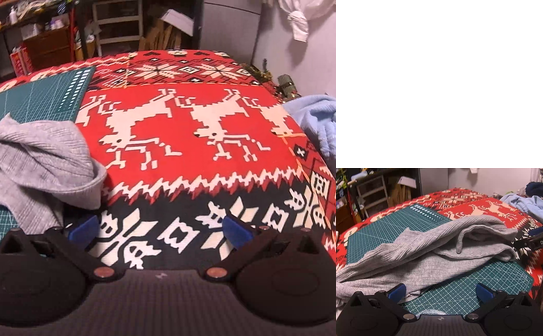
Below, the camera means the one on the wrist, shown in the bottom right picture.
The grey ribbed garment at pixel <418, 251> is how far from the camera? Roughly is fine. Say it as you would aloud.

fifteen centimetres

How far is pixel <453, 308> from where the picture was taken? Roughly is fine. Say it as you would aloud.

thirteen centimetres

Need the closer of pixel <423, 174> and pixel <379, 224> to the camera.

pixel <379, 224>

